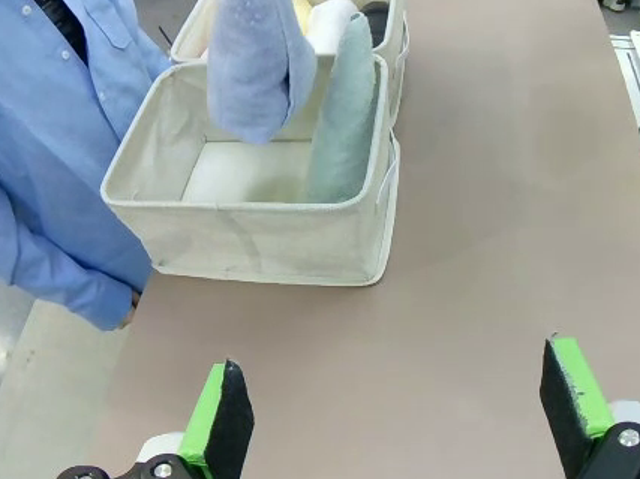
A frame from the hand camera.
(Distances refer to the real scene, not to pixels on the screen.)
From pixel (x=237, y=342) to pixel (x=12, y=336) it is 1493 millimetres.
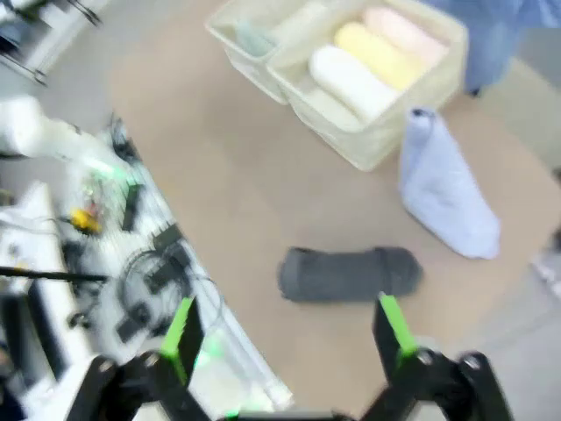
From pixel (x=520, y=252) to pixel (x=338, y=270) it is 312 millimetres.
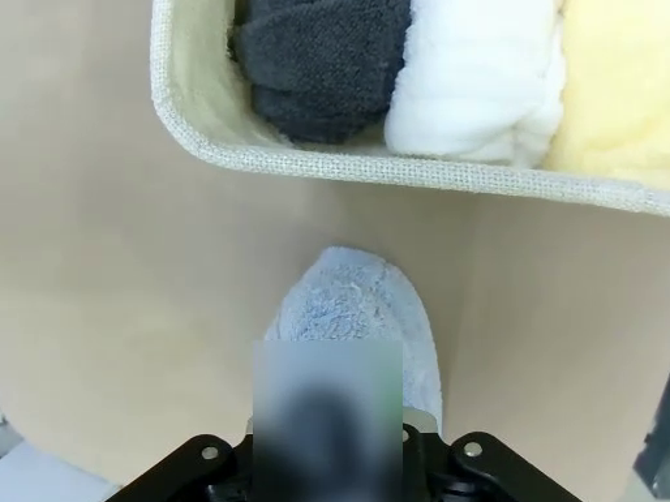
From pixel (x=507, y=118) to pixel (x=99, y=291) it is 306 millimetres.
